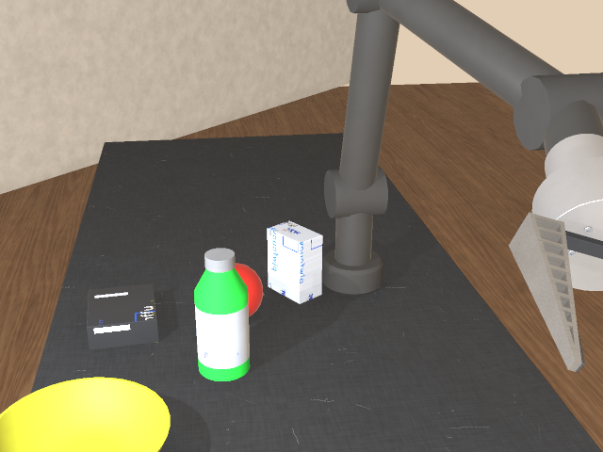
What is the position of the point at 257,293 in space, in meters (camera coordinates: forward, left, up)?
(0.864, 0.051, -0.078)

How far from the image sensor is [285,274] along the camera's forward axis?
0.929 m

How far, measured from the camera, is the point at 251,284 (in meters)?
0.858

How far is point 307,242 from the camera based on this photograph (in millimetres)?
898

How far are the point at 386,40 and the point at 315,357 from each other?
347mm

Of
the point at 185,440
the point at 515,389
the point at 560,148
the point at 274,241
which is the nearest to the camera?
the point at 560,148

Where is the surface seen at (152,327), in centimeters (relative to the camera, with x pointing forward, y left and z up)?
(83.2, 16.6, -11.3)

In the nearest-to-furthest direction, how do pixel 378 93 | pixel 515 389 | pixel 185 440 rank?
1. pixel 185 440
2. pixel 515 389
3. pixel 378 93

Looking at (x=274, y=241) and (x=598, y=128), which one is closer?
(x=598, y=128)

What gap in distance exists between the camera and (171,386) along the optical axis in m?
0.765

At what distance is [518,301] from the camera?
2.386m

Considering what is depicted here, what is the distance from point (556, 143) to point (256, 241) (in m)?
0.598

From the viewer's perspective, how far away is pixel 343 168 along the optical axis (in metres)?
0.891

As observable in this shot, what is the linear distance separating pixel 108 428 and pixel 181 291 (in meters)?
0.281

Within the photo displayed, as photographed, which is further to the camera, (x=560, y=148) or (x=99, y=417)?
(x=99, y=417)

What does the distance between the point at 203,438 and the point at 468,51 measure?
0.424 metres

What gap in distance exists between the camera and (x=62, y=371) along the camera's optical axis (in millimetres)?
788

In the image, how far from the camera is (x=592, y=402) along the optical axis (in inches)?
74.97

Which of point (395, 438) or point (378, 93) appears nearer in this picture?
point (395, 438)

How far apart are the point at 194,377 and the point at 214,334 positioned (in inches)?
2.40

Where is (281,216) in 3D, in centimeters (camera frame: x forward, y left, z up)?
(118.4, 3.2, 1.6)

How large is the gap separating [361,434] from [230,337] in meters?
0.162

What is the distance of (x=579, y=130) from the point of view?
554 mm
